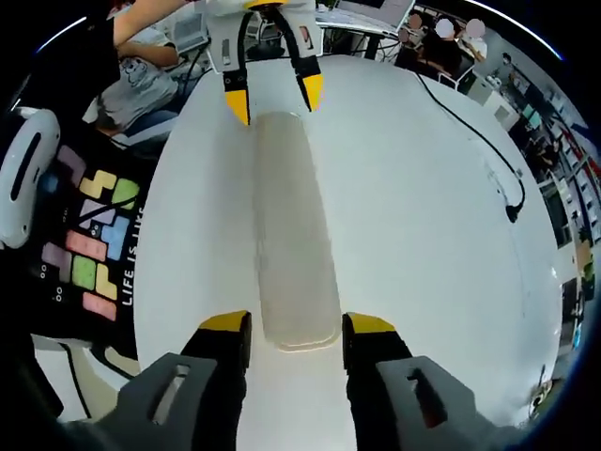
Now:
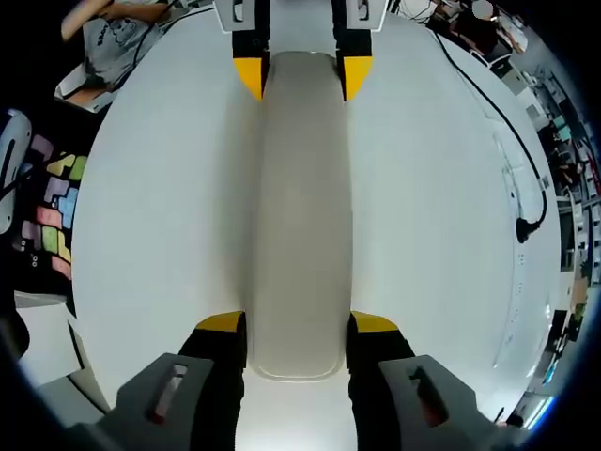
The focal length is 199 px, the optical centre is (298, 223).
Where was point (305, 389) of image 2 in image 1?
[421, 344]
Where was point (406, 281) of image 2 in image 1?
[454, 253]
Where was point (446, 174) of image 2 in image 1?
[455, 187]
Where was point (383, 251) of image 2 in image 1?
[438, 237]
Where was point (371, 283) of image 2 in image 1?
[438, 256]
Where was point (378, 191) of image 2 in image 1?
[426, 203]
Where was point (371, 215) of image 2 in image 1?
[427, 217]
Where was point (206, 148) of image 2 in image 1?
[317, 181]
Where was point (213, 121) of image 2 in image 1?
[314, 161]
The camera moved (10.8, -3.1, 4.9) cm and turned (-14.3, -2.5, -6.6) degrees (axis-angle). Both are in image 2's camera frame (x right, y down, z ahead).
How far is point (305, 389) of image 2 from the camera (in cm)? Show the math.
Same point in image 1: (421, 344)
Lens distortion: too large to triangulate
Estimated depth ~ 11.0 cm
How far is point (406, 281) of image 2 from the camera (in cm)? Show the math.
Same point in image 1: (454, 253)
Lens distortion: too large to triangulate
Estimated depth ~ 12.6 cm
